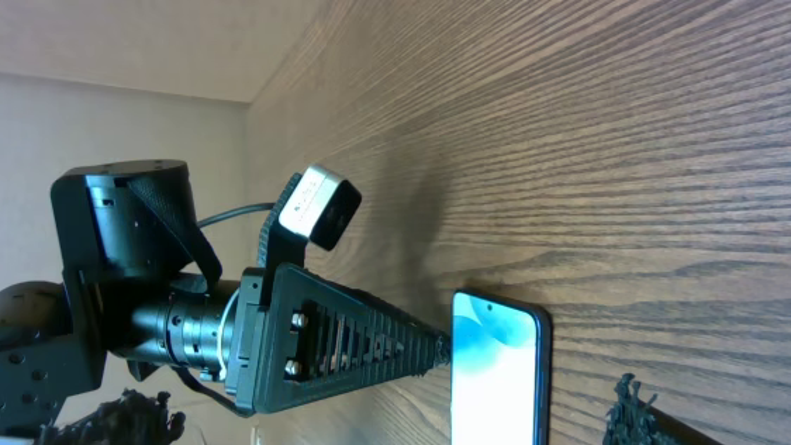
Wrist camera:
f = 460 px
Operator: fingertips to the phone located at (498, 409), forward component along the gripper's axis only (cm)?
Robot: roughly 12 cm
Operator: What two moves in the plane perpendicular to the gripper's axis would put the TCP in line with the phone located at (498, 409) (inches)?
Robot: 2 in right, 4 in down
